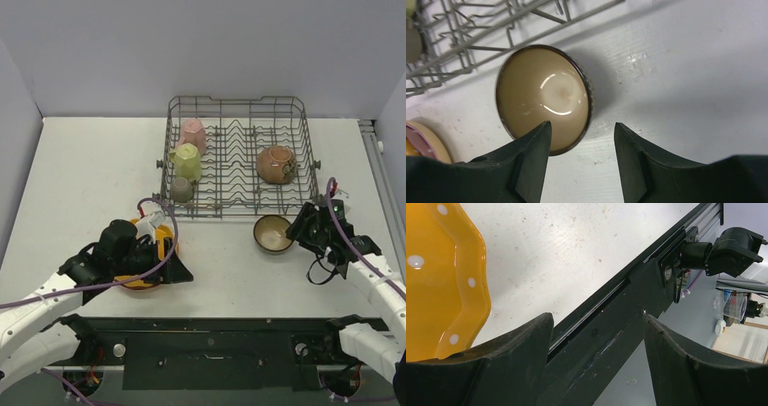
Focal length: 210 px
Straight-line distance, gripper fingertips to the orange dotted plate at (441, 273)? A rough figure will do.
11 cm
